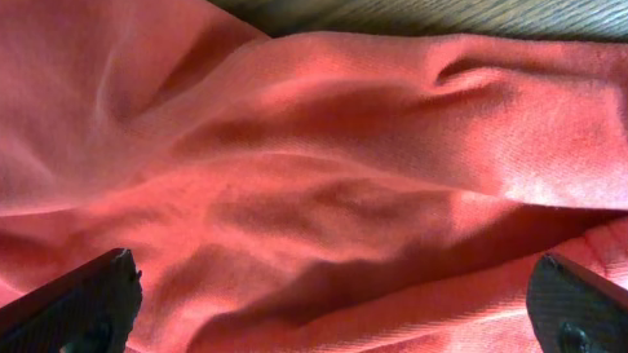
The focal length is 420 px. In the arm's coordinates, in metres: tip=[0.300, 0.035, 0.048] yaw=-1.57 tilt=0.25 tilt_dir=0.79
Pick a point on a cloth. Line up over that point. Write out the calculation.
Cloth: pixel (339, 179)
Going straight down, the gripper lands at: (361, 178)
Error right in the image ~ -0.008 m
Error up in the image ~ -0.002 m
Image right, in the arm's axes = (cos(yaw), sin(yaw)) = (cos(-1.57), sin(-1.57)) = (0.001, -1.000)
Image up, in the arm's axes = (-sin(yaw), cos(yaw)) = (1.000, 0.001)
Move = error right * image right + error up * image up = -0.008 * (0.001, -1.000) + (-0.002) * (1.000, 0.001) = (-0.002, 0.008) m
New position = tip + move = (0.300, 0.035) + (-0.002, 0.008) = (0.298, 0.043) m
Distance to move = sqrt((-0.002)**2 + 0.008**2) = 0.008 m
Already lined up (within 0.02 m)? 0.008 < 0.02, so yes
